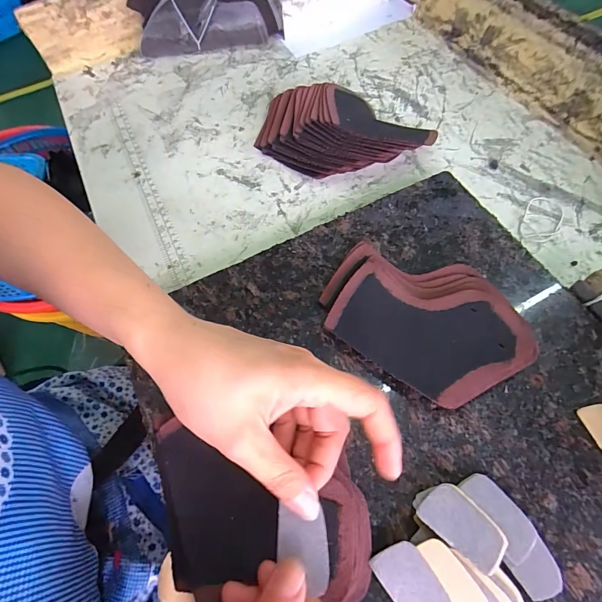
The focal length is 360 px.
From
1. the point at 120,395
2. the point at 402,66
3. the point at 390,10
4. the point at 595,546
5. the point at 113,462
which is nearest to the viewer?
the point at 595,546

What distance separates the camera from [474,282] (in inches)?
12.10

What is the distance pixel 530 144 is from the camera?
41.4 cm

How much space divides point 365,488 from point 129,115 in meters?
0.518

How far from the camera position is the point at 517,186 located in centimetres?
38.8

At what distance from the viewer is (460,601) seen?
0.702 feet

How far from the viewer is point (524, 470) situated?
249mm

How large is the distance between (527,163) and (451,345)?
264 millimetres

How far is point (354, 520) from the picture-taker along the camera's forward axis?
0.222 m

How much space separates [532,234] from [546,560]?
27.5cm

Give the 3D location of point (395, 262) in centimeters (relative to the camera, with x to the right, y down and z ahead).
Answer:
(8.6, -3.5, 32.9)

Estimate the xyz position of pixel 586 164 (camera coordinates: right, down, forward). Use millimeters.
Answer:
(310, -148, 393)

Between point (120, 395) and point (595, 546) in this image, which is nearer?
point (595, 546)

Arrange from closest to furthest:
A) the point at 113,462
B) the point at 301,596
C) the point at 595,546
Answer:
the point at 301,596
the point at 595,546
the point at 113,462

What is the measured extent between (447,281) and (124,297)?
0.819ft

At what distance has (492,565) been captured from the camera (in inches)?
8.53

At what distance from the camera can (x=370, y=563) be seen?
22.6 centimetres

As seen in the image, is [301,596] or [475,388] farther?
[475,388]

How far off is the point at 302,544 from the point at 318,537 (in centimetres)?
1.0

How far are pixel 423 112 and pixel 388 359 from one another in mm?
337

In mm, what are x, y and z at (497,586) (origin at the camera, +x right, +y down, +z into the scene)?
(116, 168, 213)

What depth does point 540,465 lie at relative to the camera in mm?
250
